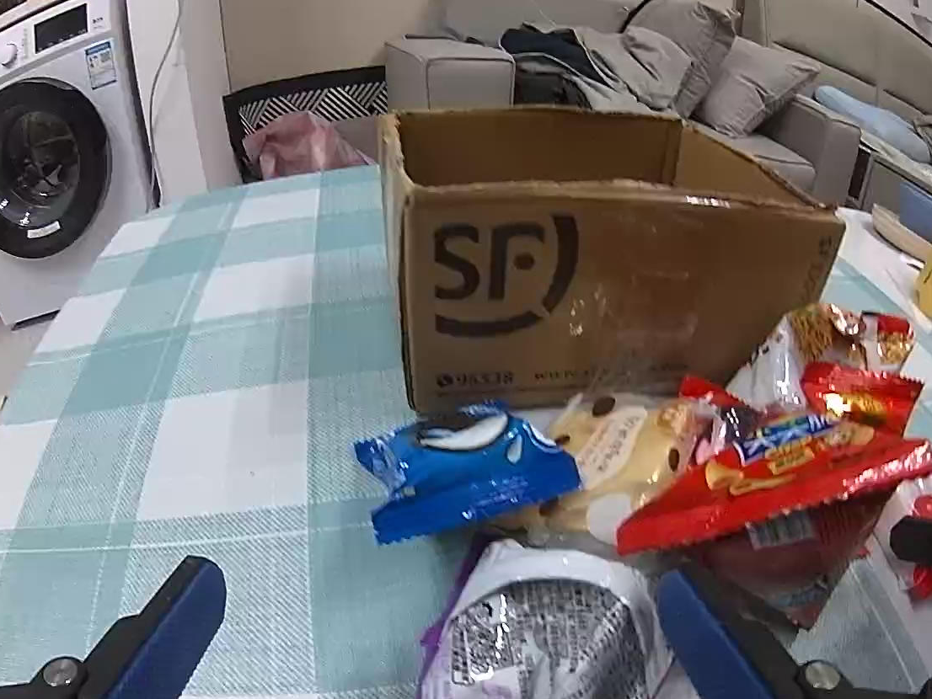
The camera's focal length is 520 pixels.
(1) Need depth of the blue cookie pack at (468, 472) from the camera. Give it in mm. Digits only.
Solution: 200
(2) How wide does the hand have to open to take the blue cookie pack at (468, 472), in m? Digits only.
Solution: 0.042
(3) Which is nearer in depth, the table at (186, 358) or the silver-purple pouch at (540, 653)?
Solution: silver-purple pouch
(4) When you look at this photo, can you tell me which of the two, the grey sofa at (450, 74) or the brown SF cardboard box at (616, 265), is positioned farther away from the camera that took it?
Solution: grey sofa
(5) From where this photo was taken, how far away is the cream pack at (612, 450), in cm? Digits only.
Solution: 22.2
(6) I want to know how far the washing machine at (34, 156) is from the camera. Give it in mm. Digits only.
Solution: 1170
